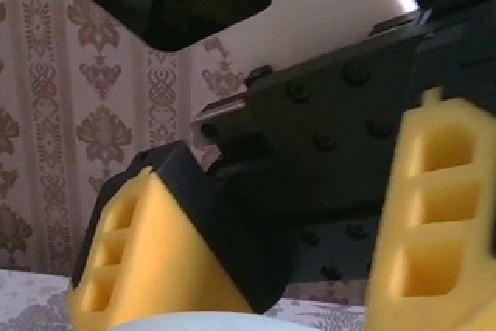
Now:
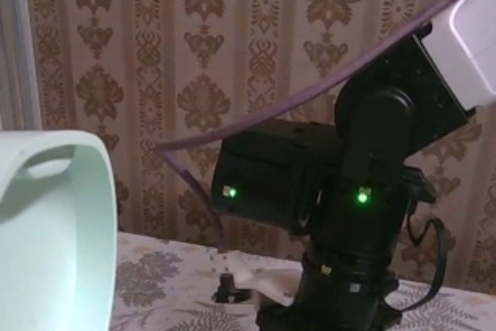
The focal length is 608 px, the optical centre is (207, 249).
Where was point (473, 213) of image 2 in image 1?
hidden
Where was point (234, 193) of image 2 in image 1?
moved
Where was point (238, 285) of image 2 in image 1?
hidden
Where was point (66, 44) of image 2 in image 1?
out of view
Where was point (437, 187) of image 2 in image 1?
hidden
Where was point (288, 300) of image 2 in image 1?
out of view
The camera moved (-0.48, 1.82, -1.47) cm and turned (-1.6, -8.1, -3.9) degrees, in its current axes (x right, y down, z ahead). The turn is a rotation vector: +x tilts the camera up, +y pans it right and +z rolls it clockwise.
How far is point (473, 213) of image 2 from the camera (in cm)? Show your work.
In image 1: hidden, so can't triangulate
Depth by eye ≈ 68.6 cm
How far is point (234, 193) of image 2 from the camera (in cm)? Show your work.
In image 1: it moved, so can't triangulate
Depth by eye ≈ 41.0 cm
